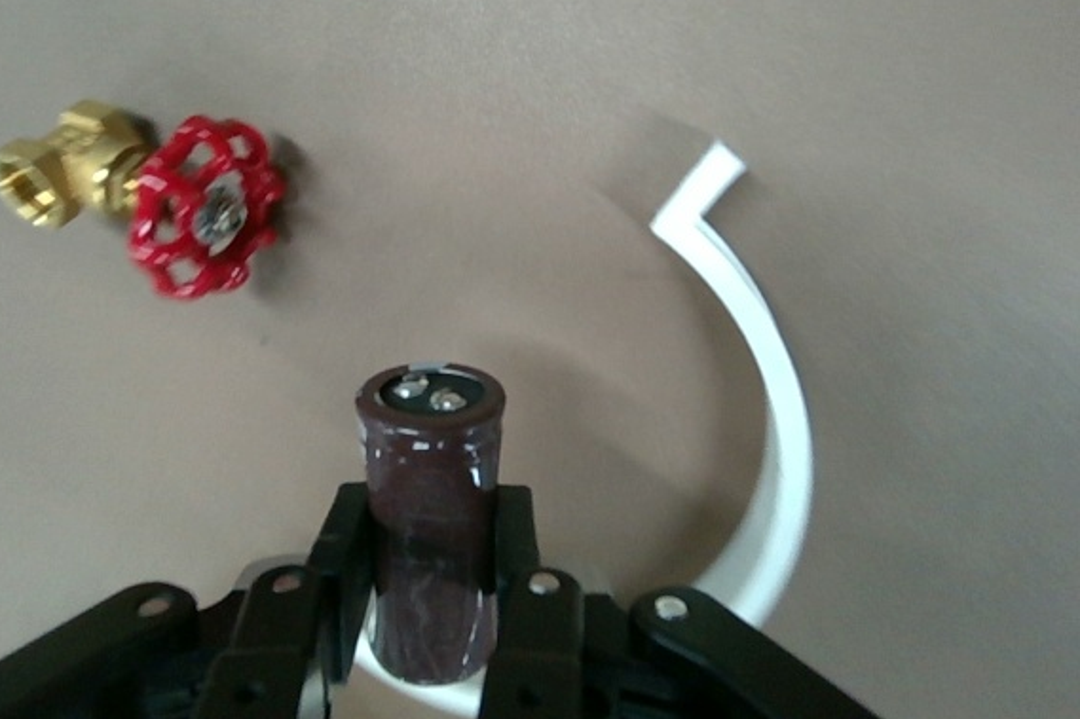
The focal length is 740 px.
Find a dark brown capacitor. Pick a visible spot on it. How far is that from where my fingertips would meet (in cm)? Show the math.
Where the fingertips would meet: pixel (432, 553), depth ≈ 16.4 cm
Dark brown capacitor: pixel (433, 505), depth ≈ 14.0 cm
Ahead = object depth - fingertip depth = 14.0 - 16.4 = -2.4 cm
Right of the fingertips ≈ 0.2 cm
Down from the fingertips ≈ -1.8 cm
Total distance = sqrt(ahead^2 + right^2 + down^2) = sqrt((-2.4)^2 + 0.2^2 + (-1.8)^2) = 3.0 cm
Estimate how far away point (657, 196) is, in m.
0.195
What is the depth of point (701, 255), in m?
0.175
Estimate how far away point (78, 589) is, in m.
0.270
